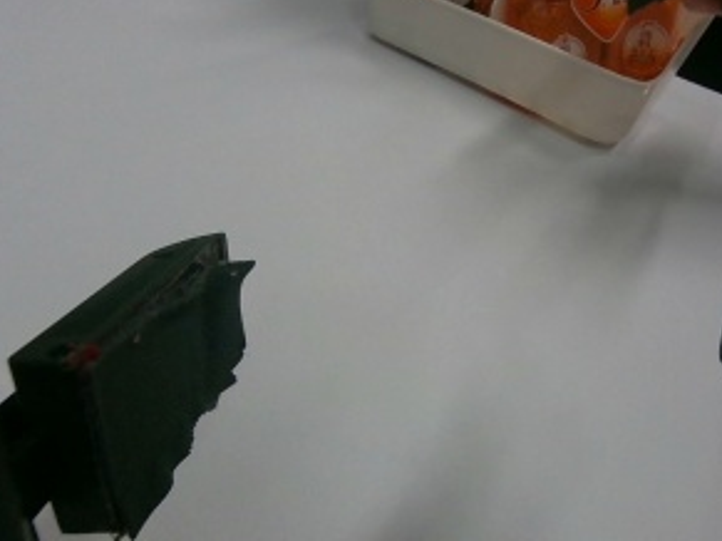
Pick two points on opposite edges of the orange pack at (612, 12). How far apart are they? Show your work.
Actual size ~ 10.5 cm
Endpoints: (507, 12), (678, 12)
Apparent size = 678 - 507 = 171 px
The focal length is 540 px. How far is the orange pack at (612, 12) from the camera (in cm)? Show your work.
Distance = focal length * actual size / apparent size = 540 * 10.5 / 171 = 33.2 cm
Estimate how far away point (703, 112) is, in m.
0.460
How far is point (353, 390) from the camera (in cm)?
18.3
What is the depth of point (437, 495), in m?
0.163
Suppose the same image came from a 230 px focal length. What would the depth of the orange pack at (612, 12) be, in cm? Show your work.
Distance = focal length * actual size / apparent size = 230 * 10.5 / 171 = 14.1 cm
